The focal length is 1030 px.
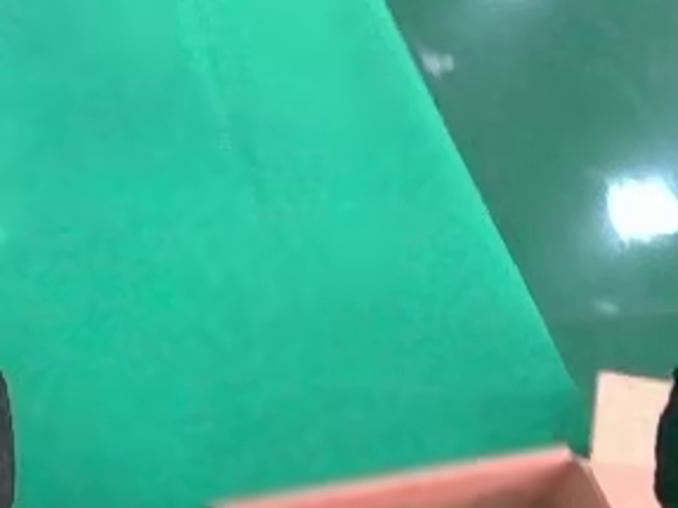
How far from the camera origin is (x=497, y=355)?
52.5 cm

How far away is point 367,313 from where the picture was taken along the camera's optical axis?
52.2 cm

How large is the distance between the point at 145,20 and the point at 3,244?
0.207 metres

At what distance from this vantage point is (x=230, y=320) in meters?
0.495

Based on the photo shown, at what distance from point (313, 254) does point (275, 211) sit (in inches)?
1.33

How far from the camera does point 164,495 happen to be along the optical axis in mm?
421

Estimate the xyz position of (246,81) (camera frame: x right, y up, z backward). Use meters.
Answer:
(-0.056, 0.101, -0.623)

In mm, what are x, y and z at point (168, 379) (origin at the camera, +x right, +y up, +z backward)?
(-78, -57, -462)

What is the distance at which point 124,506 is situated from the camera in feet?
1.354

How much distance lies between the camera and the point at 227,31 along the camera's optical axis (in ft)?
2.143

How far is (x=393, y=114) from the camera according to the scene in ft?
2.098

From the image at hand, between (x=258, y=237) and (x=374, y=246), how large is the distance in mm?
63

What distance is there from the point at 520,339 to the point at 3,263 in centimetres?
26.2

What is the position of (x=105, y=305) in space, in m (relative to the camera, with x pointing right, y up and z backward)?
(-0.111, -0.025, -0.481)

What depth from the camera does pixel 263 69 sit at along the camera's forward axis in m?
0.635

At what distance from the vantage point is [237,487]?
0.433 m

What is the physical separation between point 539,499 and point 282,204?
8.23 inches
